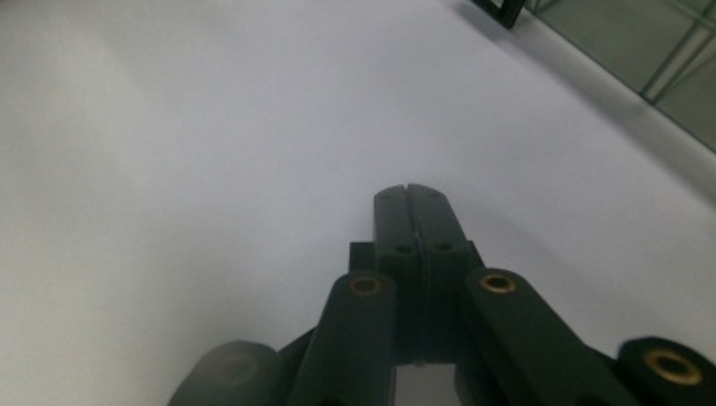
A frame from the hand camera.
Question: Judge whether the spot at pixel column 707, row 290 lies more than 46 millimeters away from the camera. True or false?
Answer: True

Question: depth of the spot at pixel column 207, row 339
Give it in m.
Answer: 0.116 meters

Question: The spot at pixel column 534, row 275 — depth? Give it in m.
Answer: 0.109 meters

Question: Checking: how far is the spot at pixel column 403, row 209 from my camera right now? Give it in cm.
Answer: 9.2 centimeters

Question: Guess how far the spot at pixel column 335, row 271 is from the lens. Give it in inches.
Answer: 4.6 inches

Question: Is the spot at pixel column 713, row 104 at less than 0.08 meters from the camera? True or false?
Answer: False

